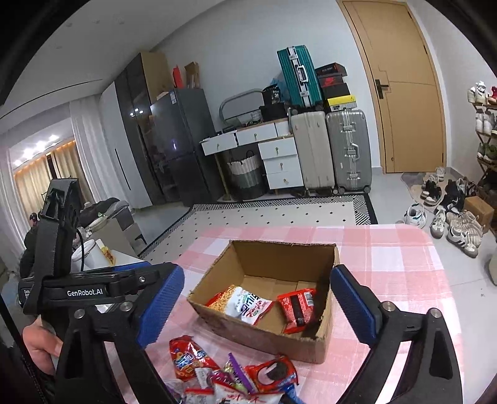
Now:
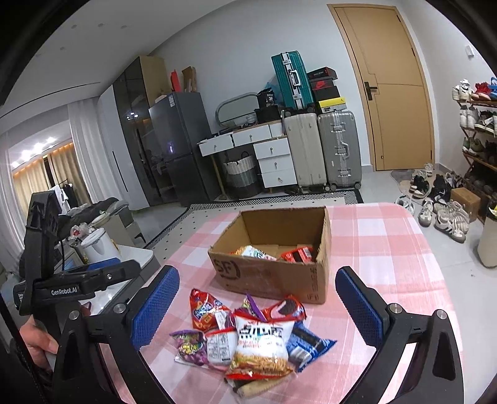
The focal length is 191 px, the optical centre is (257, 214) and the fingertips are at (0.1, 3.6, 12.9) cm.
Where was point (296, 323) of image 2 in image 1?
[285, 392]
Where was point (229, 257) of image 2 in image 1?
[210, 312]
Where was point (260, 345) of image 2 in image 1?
out of view
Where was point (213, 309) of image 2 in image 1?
[194, 362]
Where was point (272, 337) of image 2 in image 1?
out of view
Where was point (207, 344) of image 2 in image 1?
[185, 401]
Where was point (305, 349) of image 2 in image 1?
out of view
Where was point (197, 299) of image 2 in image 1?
[176, 350]
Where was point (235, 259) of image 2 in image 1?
[217, 316]
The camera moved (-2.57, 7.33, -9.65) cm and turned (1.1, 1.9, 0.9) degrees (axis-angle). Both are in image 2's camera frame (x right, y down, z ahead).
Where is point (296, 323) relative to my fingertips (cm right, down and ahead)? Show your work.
In image 1: (285, 392)
Lens distortion: too large to triangulate
Estimated depth ≈ 27.0 cm
Right of the camera ≈ 6.4 cm
Down from the camera ≈ 17.7 cm
Offset = (right, down, depth) − fingertips = (6.4, 17.7, 27.0) − (0.1, 3.6, 12.9) = (6.3, 14.1, 14.1) cm
Between the fingers? no
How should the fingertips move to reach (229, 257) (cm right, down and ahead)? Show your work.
In image 1: (210, 312)
Lens distortion: too large to triangulate
Estimated depth ≈ 34.9 cm
Right of the camera ≈ -5.3 cm
Down from the camera ≈ 8.1 cm
Offset = (right, down, depth) − fingertips = (-5.3, 8.1, 34.9) − (0.1, 3.6, 12.9) = (-5.4, 4.5, 22.0) cm
Between the fingers? no
